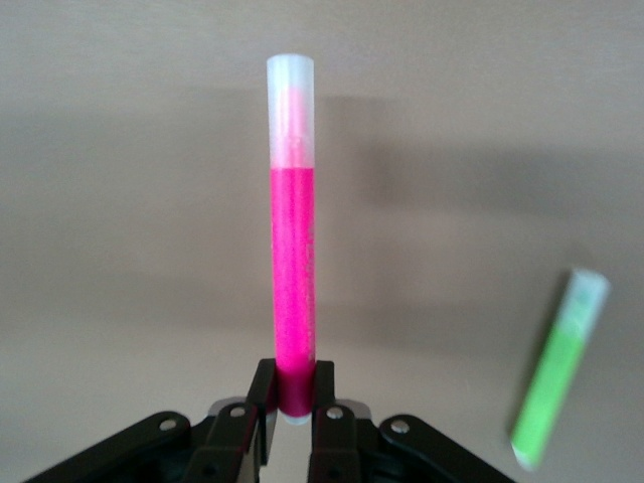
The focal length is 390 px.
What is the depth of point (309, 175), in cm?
13.0
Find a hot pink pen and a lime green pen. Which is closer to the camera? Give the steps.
Hot pink pen: at (289, 69), depth ≈ 12.2 cm
Lime green pen: at (587, 289), depth ≈ 20.6 cm
Comparison: 12.2 < 20.6
Closer: hot pink pen
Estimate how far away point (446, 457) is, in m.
0.097
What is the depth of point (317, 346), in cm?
23.8
